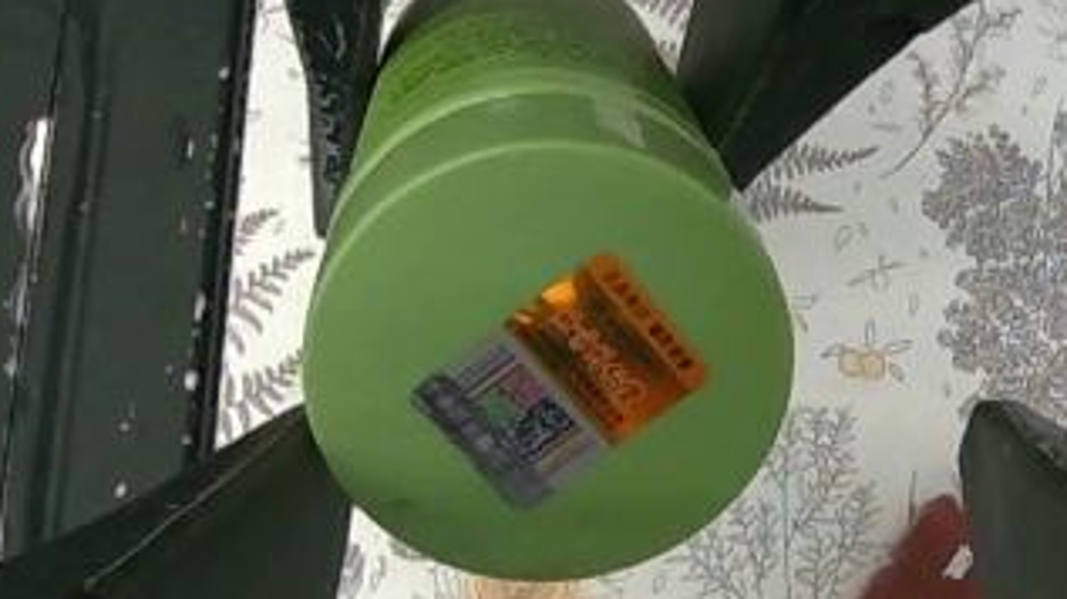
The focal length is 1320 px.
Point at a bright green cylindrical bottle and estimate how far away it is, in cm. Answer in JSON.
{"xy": [550, 324], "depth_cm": 13.2}
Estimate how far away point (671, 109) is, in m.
0.155
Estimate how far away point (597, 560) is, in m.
0.143
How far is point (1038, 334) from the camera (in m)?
0.486
